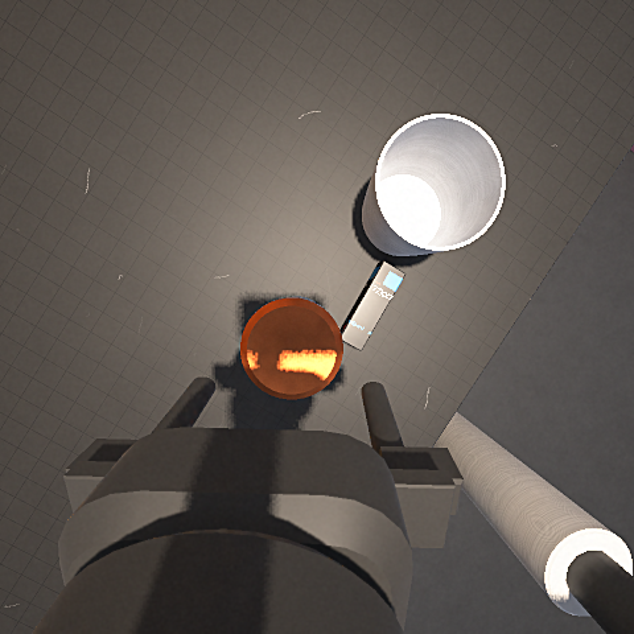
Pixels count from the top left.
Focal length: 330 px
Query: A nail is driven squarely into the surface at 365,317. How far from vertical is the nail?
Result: 0°
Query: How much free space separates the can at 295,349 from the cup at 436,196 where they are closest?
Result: 6.8 centimeters
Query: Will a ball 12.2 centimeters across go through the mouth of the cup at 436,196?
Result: No
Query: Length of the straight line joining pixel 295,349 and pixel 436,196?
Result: 21.3 centimeters
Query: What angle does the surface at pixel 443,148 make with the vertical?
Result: 4°
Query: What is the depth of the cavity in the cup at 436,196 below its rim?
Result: 8.2 centimeters
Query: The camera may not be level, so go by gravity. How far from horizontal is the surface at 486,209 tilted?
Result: 87°
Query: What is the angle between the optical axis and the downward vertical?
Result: 4°
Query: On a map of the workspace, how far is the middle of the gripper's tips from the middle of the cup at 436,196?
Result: 14.7 centimeters
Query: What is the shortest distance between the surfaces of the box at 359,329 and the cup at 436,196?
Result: 0.9 centimeters
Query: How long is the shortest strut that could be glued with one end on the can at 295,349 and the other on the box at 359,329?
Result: 1.0 centimeters
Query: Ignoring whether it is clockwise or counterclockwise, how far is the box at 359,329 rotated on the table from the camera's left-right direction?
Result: 60°
